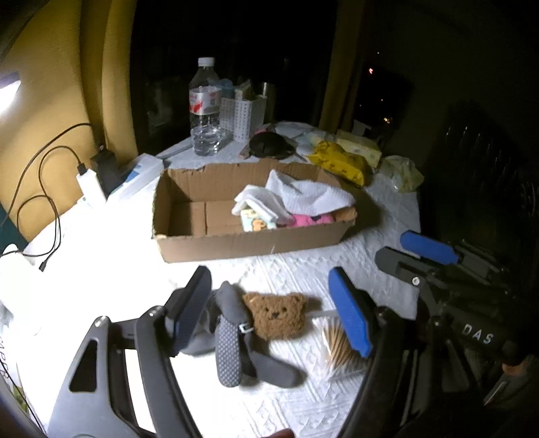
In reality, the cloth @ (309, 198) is 4.8 centimeters wide.
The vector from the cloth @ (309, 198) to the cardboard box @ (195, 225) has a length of 16.6 centimeters.
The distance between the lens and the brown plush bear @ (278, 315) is 19.1 centimeters.
